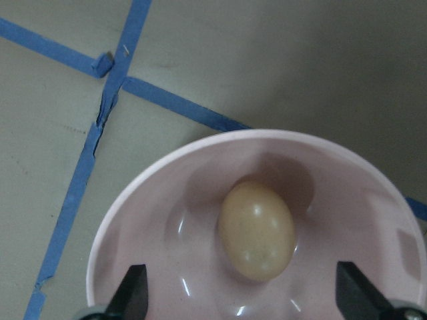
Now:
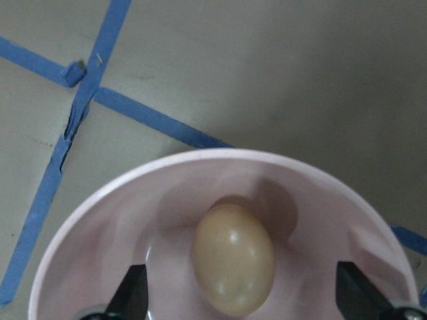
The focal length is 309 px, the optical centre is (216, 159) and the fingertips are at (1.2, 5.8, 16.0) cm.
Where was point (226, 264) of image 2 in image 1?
[252, 235]
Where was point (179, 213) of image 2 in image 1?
[206, 191]
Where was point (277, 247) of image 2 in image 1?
[296, 218]
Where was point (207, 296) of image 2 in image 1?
[235, 263]
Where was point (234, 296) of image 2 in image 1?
[259, 263]
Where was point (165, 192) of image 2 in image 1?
[192, 173]
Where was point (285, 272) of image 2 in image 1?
[304, 240]
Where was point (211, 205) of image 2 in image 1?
[233, 183]
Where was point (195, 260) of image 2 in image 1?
[223, 232]
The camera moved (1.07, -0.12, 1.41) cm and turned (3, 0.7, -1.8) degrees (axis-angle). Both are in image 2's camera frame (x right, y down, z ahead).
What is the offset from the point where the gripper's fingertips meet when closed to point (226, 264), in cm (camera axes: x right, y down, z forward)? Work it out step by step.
Match in image 1: (252, 235)
Lens distortion: small
Without the rotation = (252, 235) rotated by (-3, -0.7, 1.8) degrees = (246, 253)
Disparity in x = 246 − 226 = 20 px
Pixels from centre = 246 − 216 = 30 px
Depth = (focal length × move right − pixels from centre × move ahead) / disparity = (309 × 1.07 − 30 × 1.41) / 20 = (330.63 − 42.3) / 20 = 288.33 / 20 = 14.4 cm
Right of the camera = (x − centre x) × depth / focal length = (226 − 216) × 14.4 / 309 = 0.5 cm
Down from the camera = (y − centre y) × depth / focal length = (264 − 159) × 14.4 / 309 = 4.9 cm
From the fingertips = (right, down, depth) − fingertips = (0.5, 4.9, 14.4) − (1.2, 5.8, 16.0) = (-0.7, -0.9, -1.6) cm
Between the fingers? maybe
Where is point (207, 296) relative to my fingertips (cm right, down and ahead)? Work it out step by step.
Match in image 1: (235, 263)
Lens distortion: small
Without the rotation = (235, 263) rotated by (-3, -0.7, 1.8) degrees = (228, 282)
Disparity in x = 228 − 207 = 21 px
Pixels from centre = 228 − 216 = 12 px
Depth = (focal length × move right − pixels from centre × move ahead) / disparity = (309 × 1.07 − 12 × 1.41) / 21 = (330.63 − 16.92) / 21 = 313.71 / 21 = 14.9 cm
Right of the camera = (x − centre x) × depth / focal length = (207 − 216) × 14.9 / 309 = -0.4 cm
Down from the camera = (y − centre y) × depth / focal length = (296 − 159) × 14.9 / 309 = 6.6 cm
From the fingertips = (right, down, depth) − fingertips = (-0.4, 6.6, 14.9) − (1.2, 5.8, 16.0) = (-1.6, 0.8, -1.1) cm
Between the fingers? yes
